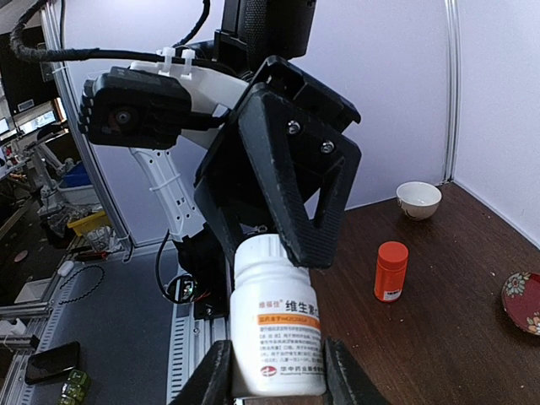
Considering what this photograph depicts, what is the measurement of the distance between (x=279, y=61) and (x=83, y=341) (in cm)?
65.9

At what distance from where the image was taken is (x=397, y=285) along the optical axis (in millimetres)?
452

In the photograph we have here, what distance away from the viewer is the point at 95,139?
0.387 feet

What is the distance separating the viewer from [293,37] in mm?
175

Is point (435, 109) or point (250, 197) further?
point (435, 109)

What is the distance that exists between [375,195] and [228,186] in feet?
2.42

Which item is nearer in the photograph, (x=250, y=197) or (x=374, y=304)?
(x=250, y=197)

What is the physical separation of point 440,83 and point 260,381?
876 mm

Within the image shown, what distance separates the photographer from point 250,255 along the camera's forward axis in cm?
10.3

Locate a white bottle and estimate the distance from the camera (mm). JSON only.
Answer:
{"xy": [278, 329], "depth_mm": 81}

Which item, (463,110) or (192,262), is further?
(463,110)

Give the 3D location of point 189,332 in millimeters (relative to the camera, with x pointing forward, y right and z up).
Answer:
(489, -161, -250)

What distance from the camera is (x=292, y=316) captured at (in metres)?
0.08

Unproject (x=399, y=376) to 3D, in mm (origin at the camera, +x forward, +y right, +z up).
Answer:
(350, 191, -268)

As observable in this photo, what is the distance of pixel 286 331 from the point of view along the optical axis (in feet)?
0.26

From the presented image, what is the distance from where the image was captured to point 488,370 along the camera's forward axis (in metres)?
0.30

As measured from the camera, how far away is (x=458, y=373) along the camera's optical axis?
12.67 inches

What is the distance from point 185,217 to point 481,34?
833 mm
